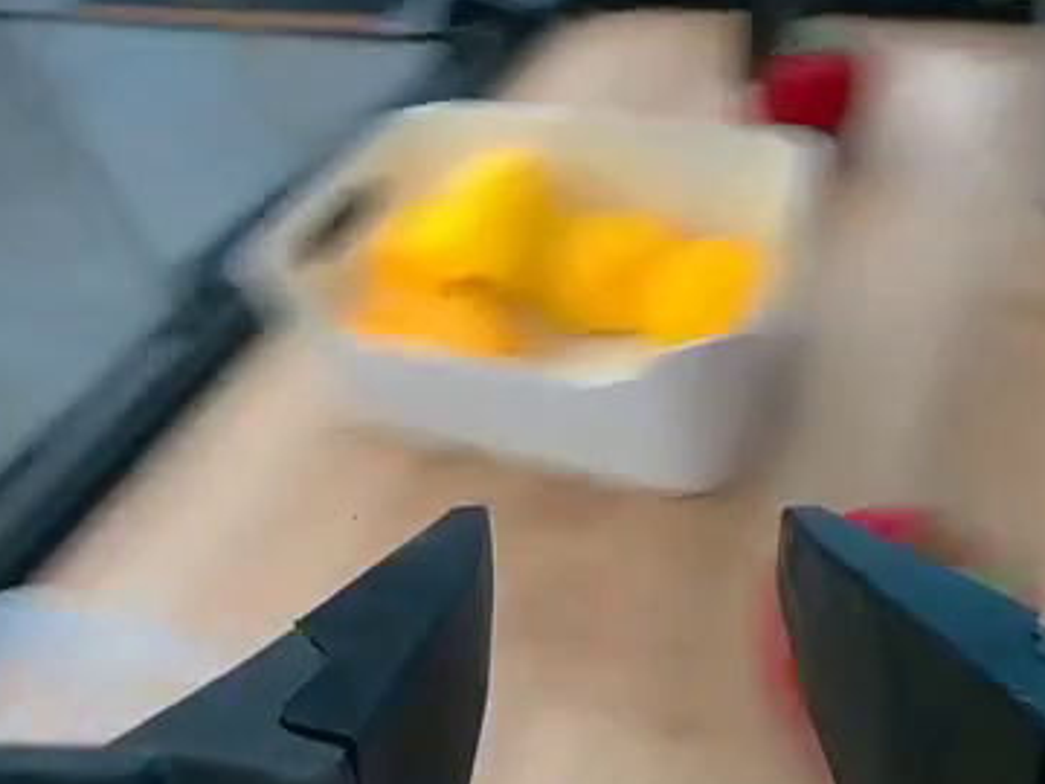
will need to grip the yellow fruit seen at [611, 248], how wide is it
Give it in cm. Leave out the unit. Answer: 3.8
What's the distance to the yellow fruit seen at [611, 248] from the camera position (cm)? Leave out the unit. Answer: 38.8
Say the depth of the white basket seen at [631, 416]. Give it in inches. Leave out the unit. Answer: 12.6
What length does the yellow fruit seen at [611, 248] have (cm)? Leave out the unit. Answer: 5.4
